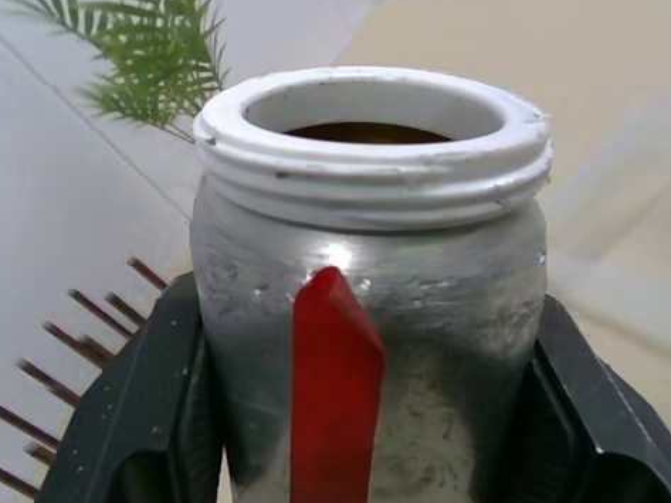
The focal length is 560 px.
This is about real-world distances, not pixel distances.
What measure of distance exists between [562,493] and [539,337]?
1.9 centimetres

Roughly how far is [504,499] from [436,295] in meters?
0.04

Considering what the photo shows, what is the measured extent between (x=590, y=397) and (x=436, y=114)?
0.04 m

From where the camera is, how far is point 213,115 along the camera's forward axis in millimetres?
65

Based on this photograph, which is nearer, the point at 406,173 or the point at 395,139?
the point at 406,173

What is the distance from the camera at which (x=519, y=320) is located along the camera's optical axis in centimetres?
6.5

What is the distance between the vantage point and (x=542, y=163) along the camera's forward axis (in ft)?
0.21

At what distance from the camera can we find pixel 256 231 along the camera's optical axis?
0.197 ft

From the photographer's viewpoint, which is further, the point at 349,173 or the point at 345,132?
the point at 345,132

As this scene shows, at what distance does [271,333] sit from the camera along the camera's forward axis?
0.06m

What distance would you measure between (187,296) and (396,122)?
0.123 ft

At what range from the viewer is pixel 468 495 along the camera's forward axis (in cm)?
7.3

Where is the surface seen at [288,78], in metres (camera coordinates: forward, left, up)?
(0.074, 0.006, 0.023)

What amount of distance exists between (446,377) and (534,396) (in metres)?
0.01

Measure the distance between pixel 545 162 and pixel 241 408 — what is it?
0.05m

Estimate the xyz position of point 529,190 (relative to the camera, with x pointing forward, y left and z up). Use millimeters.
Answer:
(62, -21, 7)

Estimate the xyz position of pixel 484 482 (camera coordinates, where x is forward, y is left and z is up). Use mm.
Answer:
(75, -19, -30)

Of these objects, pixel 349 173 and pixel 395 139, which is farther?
pixel 395 139

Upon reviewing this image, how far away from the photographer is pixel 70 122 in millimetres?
496

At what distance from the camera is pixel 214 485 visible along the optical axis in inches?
2.95

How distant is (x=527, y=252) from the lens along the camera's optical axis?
2.52 inches
